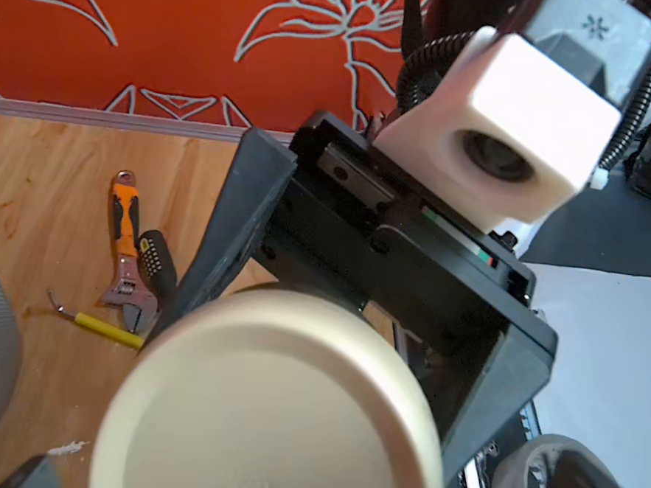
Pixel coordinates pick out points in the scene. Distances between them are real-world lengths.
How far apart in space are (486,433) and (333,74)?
612 mm

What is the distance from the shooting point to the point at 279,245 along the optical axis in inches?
7.67

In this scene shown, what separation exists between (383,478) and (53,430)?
417mm

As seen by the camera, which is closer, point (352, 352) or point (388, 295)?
point (352, 352)

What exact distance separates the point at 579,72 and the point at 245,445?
0.341 feet

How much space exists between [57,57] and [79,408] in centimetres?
47.3

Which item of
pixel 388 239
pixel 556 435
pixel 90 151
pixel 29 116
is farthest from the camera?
pixel 29 116

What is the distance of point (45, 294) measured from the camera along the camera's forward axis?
0.494 m

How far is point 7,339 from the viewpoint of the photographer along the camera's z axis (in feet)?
1.363

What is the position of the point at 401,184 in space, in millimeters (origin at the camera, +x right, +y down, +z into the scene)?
(27, -21, 180)

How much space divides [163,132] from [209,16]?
163 millimetres

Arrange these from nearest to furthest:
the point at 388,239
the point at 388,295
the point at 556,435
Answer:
the point at 388,239, the point at 388,295, the point at 556,435

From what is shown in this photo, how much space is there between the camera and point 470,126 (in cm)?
11.2

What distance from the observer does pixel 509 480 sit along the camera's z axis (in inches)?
17.66

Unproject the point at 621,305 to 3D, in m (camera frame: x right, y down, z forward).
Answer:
(0.349, 0.065, 0.616)

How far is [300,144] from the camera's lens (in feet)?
0.604

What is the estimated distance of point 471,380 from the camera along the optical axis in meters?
0.162

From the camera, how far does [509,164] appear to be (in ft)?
0.392

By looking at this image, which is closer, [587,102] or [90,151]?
[587,102]

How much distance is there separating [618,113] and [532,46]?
2.3 cm

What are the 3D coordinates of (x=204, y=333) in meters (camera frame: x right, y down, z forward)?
(-0.025, 0.017, 0.103)

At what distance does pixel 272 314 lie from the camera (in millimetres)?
102

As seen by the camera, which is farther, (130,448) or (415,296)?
(415,296)
